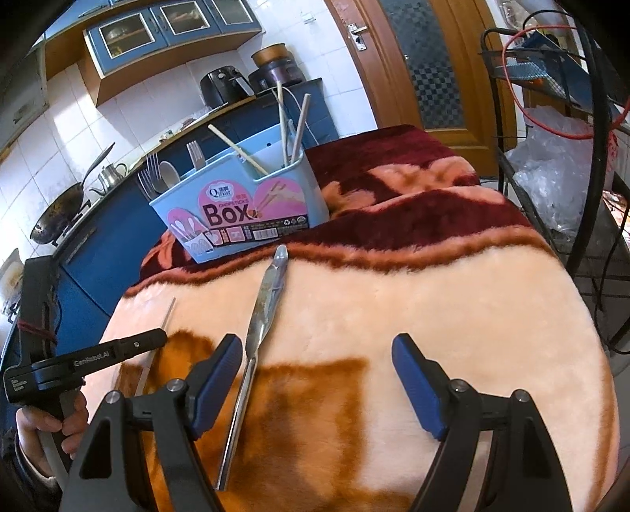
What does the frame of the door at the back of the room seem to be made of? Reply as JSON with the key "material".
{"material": "wood"}
Say whether the metal knife near (260, 311) is located less than 30 centimeters from the camera that shot this. (Y/N)
Y.
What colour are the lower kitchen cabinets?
dark blue
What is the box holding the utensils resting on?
a fuzzy blanket
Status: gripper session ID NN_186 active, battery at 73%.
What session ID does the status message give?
The session ID is NN_186.
